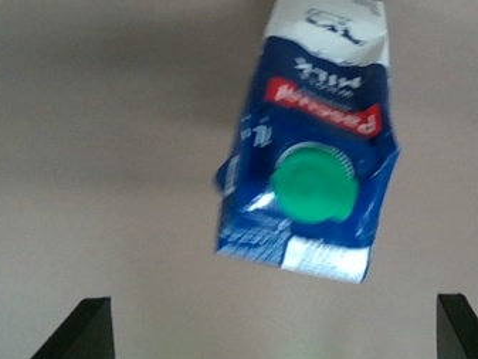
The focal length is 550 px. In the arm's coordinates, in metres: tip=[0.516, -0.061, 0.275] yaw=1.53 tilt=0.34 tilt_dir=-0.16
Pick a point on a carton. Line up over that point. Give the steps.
Carton: pixel (309, 138)
Going straight down, the gripper lands at: (290, 169)
Offset right in the picture ≈ 0.008 m
Offset up in the picture ≈ 0.007 m
Picture right, in the arm's axes = (cos(yaw), sin(yaw)) = (cos(1.53), sin(1.53)) = (0.041, 0.999)
Picture up, in the arm's axes = (-sin(yaw), cos(yaw)) = (-0.999, 0.041)
Move = offset right × picture right + offset up × picture up = 0.008 × (0.041, 0.999) + 0.007 × (-0.999, 0.041) = (-0.007, 0.008) m
Goal = tip + move = (0.516, -0.061) + (-0.007, 0.008) = (0.509, -0.053) m
Distance to move = √((-0.007)² + 0.008²) = 0.011 m
Lined up before moving (within 0.02 m)? 0.011 < 0.02, so yes
